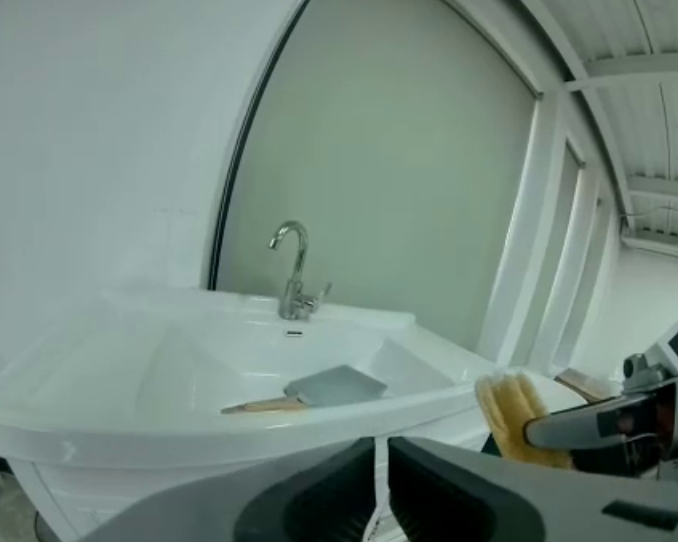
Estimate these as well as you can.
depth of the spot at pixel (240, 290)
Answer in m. 0.818 m
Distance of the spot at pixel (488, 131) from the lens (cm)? 120.2 cm
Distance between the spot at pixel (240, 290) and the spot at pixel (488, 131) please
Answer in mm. 1528 mm
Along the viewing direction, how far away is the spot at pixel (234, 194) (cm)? 78.5 cm
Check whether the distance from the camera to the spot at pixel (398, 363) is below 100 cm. yes
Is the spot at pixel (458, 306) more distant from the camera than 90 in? no
